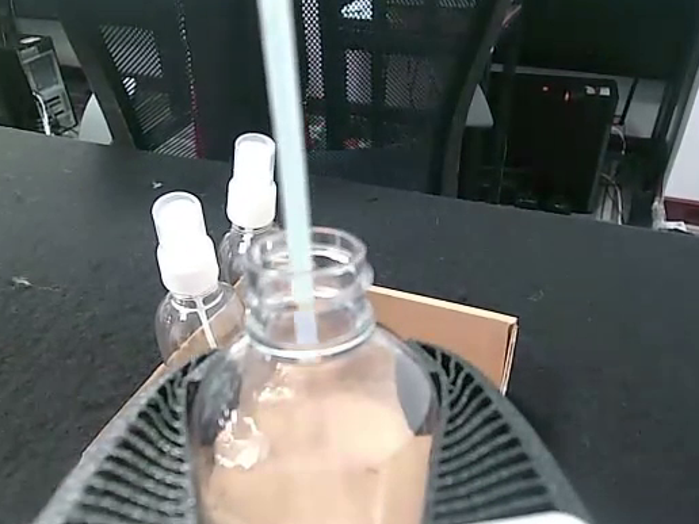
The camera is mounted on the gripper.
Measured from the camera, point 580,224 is 42.4cm away.
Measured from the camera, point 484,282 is 38.3cm away.
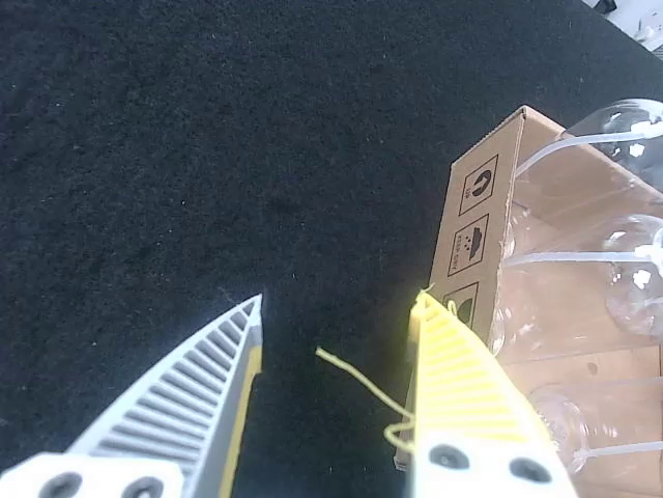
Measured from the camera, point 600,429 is 21.4cm away.
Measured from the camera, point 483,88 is 26.6cm away.
